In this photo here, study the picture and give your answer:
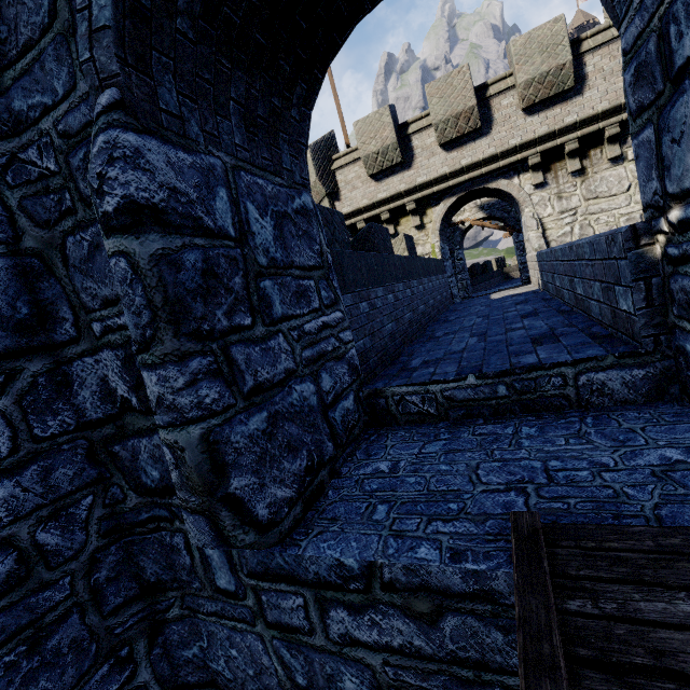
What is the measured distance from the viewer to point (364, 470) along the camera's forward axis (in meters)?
3.11

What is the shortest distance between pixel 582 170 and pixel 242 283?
1247cm

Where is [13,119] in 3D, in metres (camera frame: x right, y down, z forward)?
(-2.38, -1.62, 2.47)

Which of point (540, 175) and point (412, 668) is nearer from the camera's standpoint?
point (412, 668)

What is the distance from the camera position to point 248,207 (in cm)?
274

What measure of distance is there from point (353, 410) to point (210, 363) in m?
1.92

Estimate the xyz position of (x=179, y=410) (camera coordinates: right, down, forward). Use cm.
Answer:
(-98, 39, 204)

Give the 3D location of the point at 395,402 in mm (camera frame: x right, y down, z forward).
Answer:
(559, 643, 3846)

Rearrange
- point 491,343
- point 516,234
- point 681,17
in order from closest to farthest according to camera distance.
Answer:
point 681,17 < point 491,343 < point 516,234

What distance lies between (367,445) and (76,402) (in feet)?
8.48

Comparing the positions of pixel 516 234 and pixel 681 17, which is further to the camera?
pixel 516 234

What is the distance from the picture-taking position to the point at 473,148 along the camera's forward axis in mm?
11227

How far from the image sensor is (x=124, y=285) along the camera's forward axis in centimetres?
199

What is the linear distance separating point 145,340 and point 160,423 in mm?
531

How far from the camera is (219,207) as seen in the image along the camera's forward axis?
2.44 meters

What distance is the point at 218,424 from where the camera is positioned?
6.88 feet

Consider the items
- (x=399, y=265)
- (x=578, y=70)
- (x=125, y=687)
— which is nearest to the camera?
(x=125, y=687)

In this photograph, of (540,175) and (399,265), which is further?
(540,175)

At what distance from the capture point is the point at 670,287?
261 centimetres

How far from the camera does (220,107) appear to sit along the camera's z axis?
2.60 meters

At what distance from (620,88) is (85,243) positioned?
1345 centimetres

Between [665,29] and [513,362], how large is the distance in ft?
8.36

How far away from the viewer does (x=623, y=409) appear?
9.62 feet
